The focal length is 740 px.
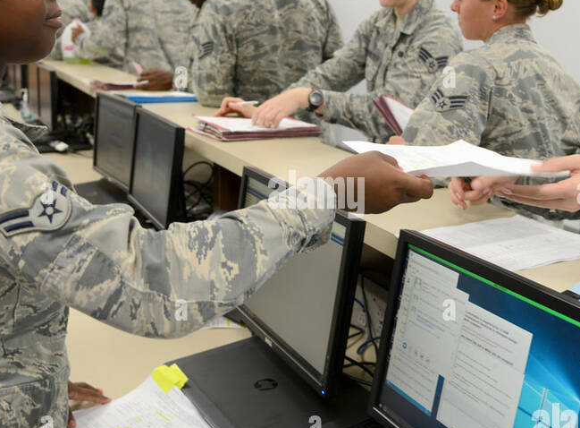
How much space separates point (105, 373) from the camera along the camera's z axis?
1505mm

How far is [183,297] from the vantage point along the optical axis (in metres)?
0.80

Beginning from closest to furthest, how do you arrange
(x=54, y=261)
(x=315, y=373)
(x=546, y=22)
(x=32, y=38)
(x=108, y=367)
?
(x=54, y=261)
(x=32, y=38)
(x=315, y=373)
(x=108, y=367)
(x=546, y=22)

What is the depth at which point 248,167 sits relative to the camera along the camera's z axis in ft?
5.09

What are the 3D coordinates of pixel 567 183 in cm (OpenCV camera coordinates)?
(37, -4, 98)

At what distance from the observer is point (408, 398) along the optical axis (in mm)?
1078

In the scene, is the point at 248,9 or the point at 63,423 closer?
the point at 63,423

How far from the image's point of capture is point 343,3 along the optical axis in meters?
6.40

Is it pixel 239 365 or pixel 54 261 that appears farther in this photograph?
pixel 239 365

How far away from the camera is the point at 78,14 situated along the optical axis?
5922 mm

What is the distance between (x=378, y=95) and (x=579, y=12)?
7.98ft

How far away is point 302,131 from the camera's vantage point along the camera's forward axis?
210 cm

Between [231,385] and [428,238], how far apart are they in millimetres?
528

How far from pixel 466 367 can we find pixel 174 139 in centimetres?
127

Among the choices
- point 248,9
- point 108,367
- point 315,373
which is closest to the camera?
point 315,373

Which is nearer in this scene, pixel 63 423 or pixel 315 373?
pixel 63 423

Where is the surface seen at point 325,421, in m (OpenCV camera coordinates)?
(0.06, 0.34, 1.21)

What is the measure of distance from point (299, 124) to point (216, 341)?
0.77 metres

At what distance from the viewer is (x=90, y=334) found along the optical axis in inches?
66.8

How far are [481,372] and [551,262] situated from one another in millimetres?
190

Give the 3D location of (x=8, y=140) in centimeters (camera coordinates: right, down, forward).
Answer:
(-29, -8, 79)

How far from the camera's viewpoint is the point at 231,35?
299 centimetres

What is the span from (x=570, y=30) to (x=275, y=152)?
3011 mm
